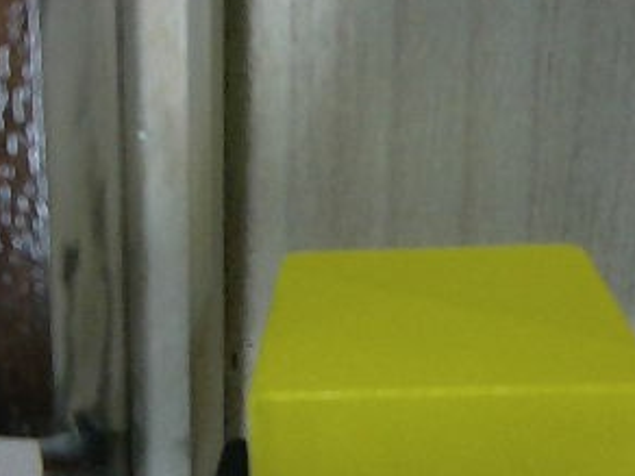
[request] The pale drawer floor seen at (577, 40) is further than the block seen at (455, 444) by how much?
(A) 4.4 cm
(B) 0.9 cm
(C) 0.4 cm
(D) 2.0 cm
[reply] (A) 4.4 cm
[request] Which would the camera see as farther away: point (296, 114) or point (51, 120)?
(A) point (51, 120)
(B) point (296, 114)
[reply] (B) point (296, 114)
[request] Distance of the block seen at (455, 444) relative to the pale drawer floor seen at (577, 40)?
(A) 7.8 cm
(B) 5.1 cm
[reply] (A) 7.8 cm
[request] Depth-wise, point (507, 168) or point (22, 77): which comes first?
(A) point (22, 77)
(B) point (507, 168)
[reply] (A) point (22, 77)
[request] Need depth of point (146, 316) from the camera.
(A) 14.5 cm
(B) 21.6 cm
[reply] (A) 14.5 cm
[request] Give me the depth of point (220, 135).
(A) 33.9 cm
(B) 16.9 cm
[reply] (B) 16.9 cm
